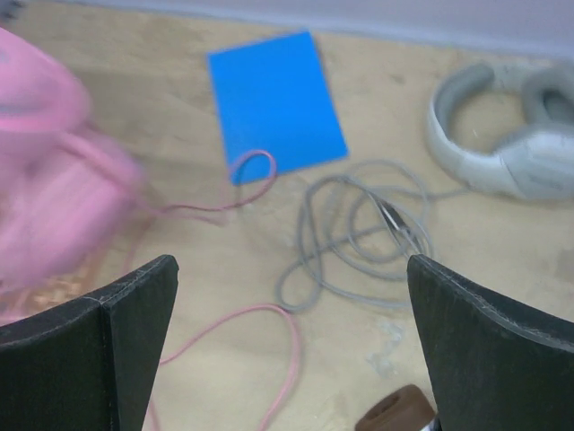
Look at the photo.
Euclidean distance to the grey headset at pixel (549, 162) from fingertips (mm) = 368
